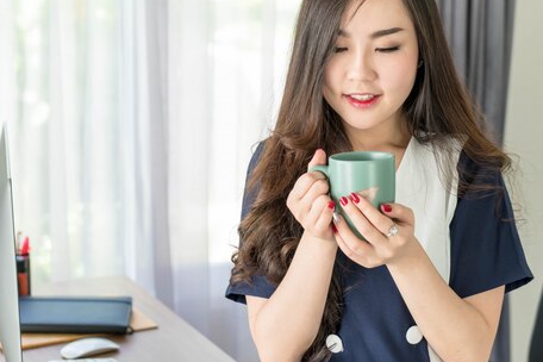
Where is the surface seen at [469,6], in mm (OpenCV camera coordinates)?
(579, -510, 2776)

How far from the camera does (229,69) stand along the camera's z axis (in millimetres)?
2536

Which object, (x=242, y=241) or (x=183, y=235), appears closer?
(x=242, y=241)

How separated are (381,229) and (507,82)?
6.21 ft

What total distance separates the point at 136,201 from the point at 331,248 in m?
1.32

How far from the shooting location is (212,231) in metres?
2.59

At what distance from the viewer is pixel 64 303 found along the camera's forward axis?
2.00 meters

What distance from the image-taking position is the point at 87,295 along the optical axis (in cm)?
213

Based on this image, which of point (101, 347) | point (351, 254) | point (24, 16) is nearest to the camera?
point (351, 254)

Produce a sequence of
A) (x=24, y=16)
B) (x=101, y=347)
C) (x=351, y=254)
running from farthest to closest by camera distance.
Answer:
1. (x=24, y=16)
2. (x=101, y=347)
3. (x=351, y=254)

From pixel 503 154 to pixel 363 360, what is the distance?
347 millimetres

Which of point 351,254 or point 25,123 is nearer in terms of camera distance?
point 351,254

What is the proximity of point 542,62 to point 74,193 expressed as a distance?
1553mm

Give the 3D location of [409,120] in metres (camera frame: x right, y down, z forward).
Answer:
(0.20, -0.09, 1.38)

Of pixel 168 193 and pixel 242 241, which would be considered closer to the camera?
pixel 242 241

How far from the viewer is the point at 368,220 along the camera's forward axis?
3.66ft

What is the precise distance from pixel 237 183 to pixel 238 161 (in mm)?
63

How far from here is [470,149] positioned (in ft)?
4.36

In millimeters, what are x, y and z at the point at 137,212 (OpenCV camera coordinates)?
(-348, 82, 2461)

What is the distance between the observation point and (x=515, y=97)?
120 inches

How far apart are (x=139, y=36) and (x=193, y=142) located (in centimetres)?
32

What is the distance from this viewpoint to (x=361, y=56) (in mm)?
1235

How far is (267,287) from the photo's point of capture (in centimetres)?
132
